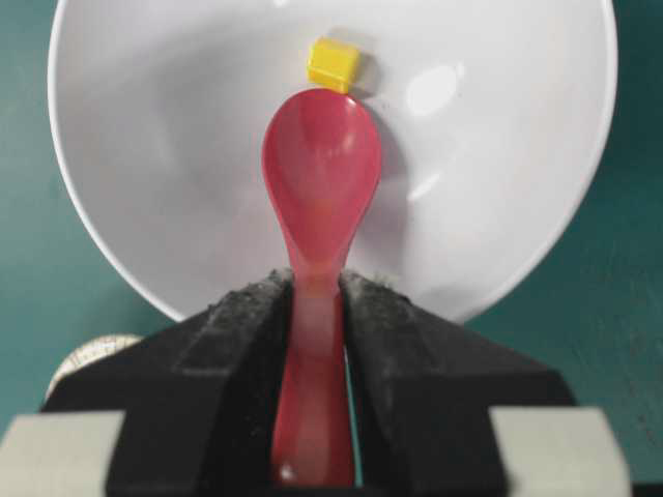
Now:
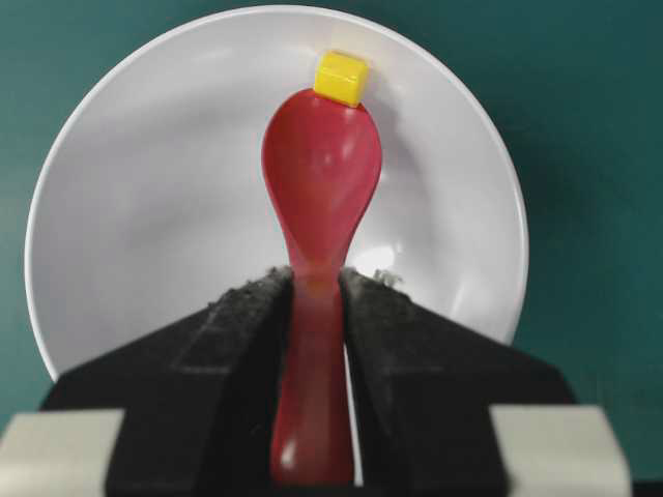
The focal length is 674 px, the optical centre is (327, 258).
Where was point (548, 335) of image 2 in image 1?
[628, 192]
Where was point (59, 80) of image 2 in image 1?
out of view
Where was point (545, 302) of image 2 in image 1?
[626, 155]
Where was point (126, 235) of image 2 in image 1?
[161, 89]
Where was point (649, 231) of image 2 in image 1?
out of view
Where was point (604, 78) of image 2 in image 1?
out of view
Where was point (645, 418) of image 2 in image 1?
out of view
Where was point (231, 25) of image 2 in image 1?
out of view
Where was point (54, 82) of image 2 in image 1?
out of view
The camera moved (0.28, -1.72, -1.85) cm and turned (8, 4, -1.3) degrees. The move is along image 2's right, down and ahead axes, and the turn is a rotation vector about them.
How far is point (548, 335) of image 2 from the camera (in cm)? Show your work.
Match in image 1: (628, 192)
Lens distortion: small
With the camera's turn undone = (628, 192) rotated by (-8, -4, 1.3) degrees = (573, 293)
Disparity in y = 293 - 335 = -42 px
Pixels from centre = 293 - 258 = 35 px
Depth = (focal length * move down - pixels from centre * move ahead) / disparity = (674 * (-1.72) - 35 * (-1.85)) / (-42) = (-1159.28 - (-64.75)) / (-42) = -1094.53 / (-42) = 26.1 cm
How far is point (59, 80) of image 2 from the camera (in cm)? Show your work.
Match in image 1: out of view, so can't triangulate
Estimated depth ≈ 28.1 cm
